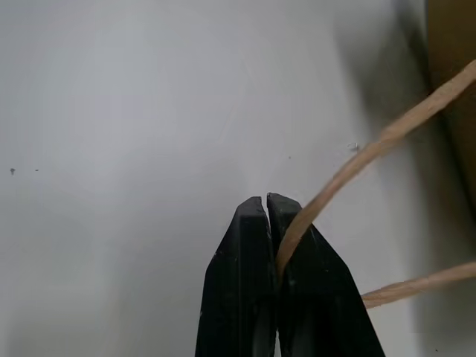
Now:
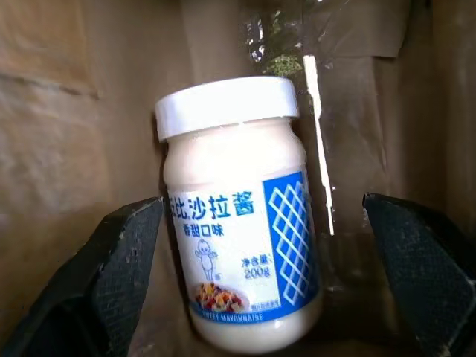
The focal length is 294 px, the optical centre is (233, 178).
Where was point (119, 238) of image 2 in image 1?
on the gripper
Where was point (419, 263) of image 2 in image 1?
on the gripper
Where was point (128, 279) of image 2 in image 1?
on the gripper
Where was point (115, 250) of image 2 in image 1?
on the gripper
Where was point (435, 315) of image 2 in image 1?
on the gripper
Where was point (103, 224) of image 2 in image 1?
on the gripper
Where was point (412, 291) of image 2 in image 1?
on the gripper
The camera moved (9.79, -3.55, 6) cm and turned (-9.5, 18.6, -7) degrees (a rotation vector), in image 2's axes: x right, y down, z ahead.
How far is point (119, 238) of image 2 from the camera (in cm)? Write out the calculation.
Match in image 1: it moves with the camera, so can't triangulate
Depth ~ 6.8 cm
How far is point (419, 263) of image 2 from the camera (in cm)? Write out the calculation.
Match in image 1: it moves with the camera, so can't triangulate
Depth ~ 7.2 cm
